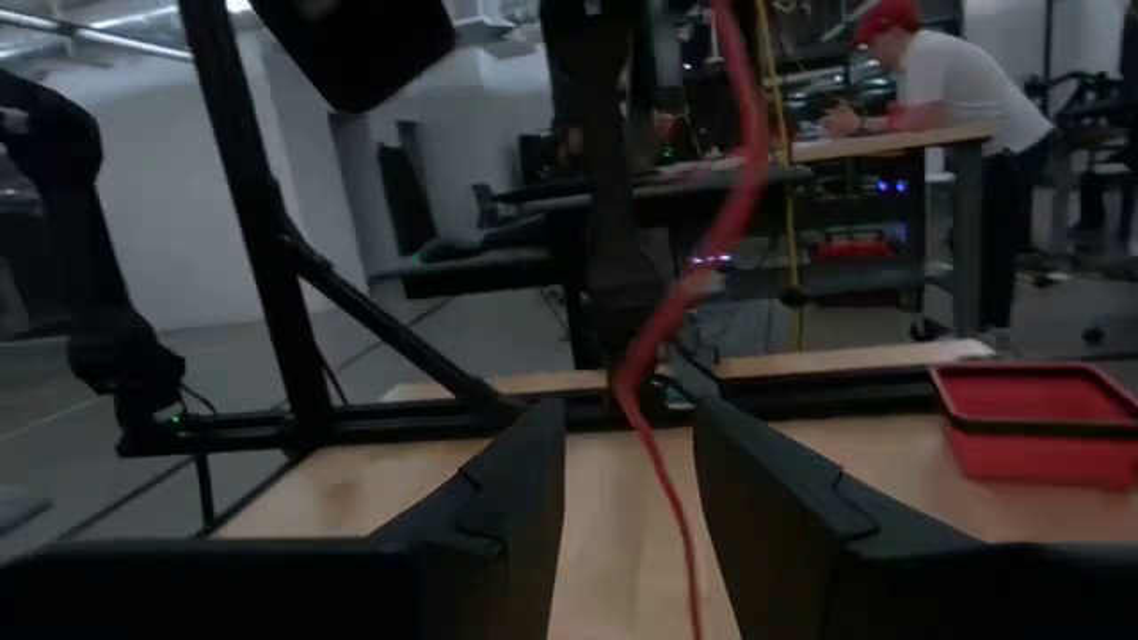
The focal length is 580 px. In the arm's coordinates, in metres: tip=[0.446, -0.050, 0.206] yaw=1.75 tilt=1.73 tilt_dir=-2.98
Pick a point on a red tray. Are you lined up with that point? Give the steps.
Red tray: at (1041, 427)
Going straight down, the gripper lands: below the image
Gap right in the image ≈ 0.286 m
Gap up in the image ≈ 0.254 m
Image right, in the arm's axes = (cos(yaw), sin(yaw)) = (cos(1.75), sin(1.75)) = (-0.178, 0.984)
Image up, in the arm's axes = (-sin(yaw), cos(yaw)) = (-0.984, -0.178)
Move = gap right × image right + gap up × image up = 0.286 × (-0.178, 0.984) + 0.254 × (-0.984, -0.178) = (-0.301, 0.236) m
Goal = tip + move = (0.446, -0.050) + (-0.301, 0.236) = (0.145, 0.186) m
Distance to move = √((-0.301)² + 0.236²) = 0.382 m
Lined up (within 0.02 m)? 0.382 ≥ 0.02, so no
